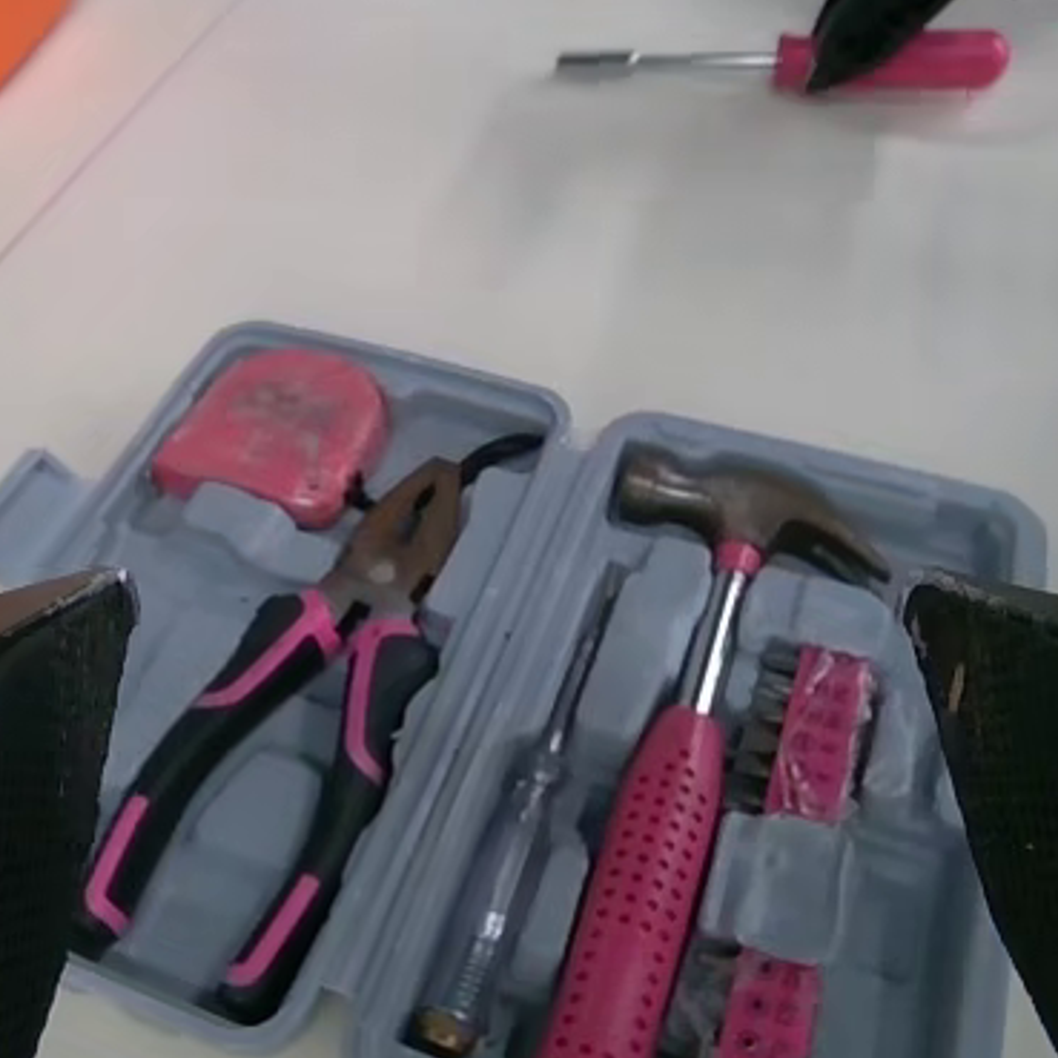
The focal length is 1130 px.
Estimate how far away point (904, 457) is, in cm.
33.1
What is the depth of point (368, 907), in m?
0.242
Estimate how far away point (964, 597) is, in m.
0.091
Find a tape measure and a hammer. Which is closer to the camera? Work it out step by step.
Tape measure: pixel (259, 437), depth: about 33.0 cm
Hammer: pixel (689, 698), depth: about 27.0 cm
Comparison: 27.0 < 33.0
Answer: hammer
